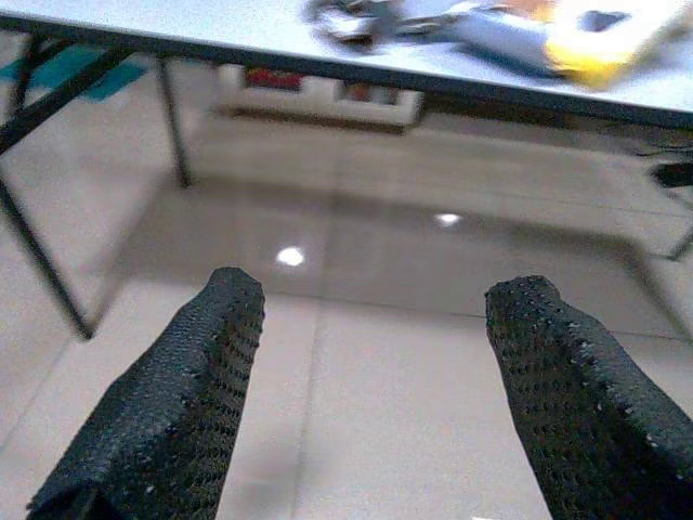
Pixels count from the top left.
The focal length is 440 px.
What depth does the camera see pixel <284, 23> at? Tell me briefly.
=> The depth of pixel <284, 23> is 20.7 inches.
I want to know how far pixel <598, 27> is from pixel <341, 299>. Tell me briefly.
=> The Euclidean distance from pixel <598, 27> to pixel <341, 299> measures 29.7 inches.
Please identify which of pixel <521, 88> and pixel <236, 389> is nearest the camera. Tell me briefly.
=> From the camera's viewpoint, the closer of pixel <521, 88> and pixel <236, 389> is pixel <236, 389>.
